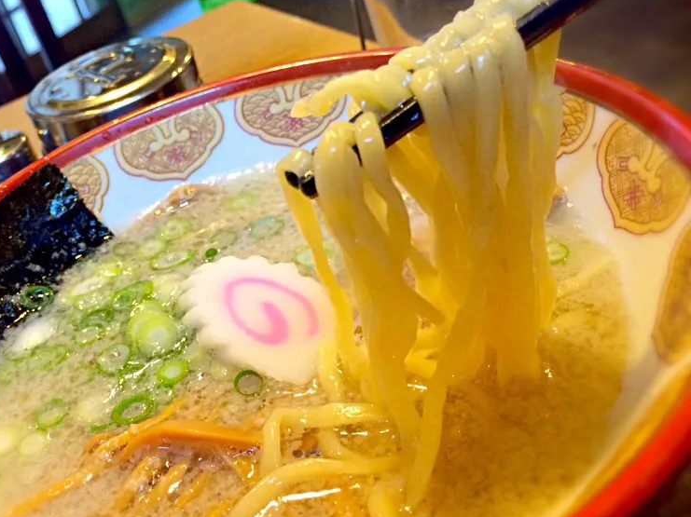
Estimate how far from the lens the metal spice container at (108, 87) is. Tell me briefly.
I'd estimate 0.534 m.

